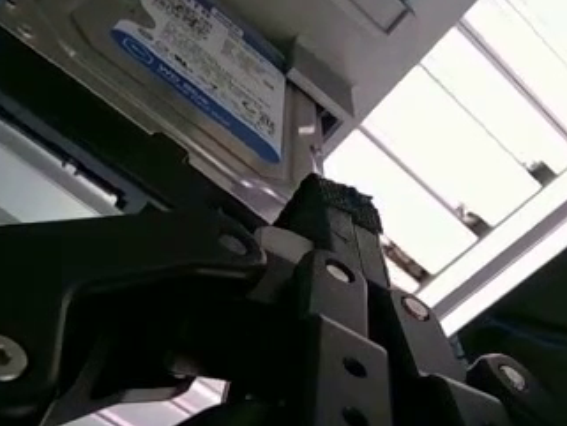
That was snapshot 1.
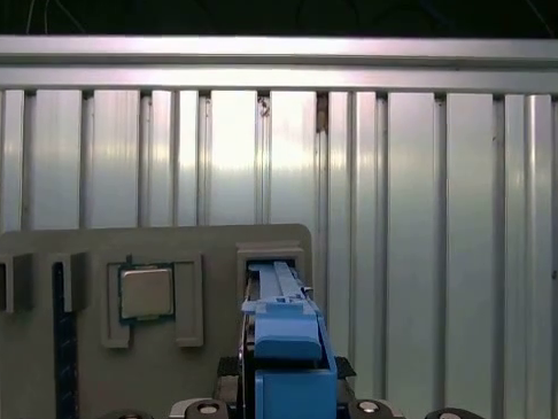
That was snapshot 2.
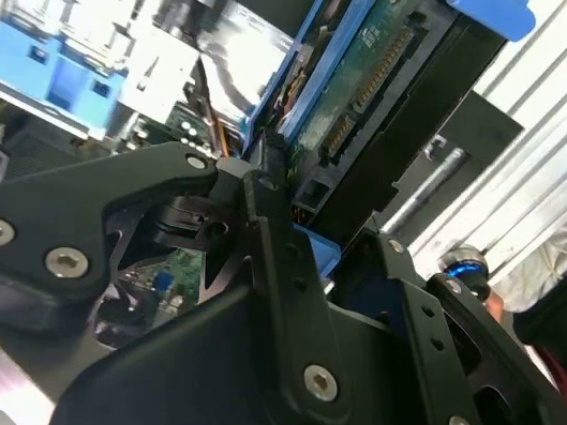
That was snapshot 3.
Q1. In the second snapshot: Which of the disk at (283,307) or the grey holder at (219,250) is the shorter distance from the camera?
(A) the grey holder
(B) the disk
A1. B

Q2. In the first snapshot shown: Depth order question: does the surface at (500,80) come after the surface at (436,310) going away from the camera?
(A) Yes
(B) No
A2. B

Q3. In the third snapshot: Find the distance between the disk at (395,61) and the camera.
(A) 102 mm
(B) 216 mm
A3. A

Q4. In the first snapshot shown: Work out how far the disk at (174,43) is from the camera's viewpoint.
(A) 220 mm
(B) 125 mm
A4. A

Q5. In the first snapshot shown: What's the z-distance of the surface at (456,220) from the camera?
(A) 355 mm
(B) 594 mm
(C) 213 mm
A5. A

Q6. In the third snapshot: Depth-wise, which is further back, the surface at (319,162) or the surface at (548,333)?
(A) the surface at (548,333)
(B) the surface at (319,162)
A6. A

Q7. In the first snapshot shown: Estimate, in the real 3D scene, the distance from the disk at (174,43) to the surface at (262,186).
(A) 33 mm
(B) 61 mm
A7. B

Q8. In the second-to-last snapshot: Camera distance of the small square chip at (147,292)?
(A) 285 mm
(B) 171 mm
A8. A

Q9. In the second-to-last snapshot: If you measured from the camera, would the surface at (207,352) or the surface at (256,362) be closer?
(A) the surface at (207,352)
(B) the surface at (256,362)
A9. B

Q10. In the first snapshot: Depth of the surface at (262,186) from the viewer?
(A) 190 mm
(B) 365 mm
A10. A

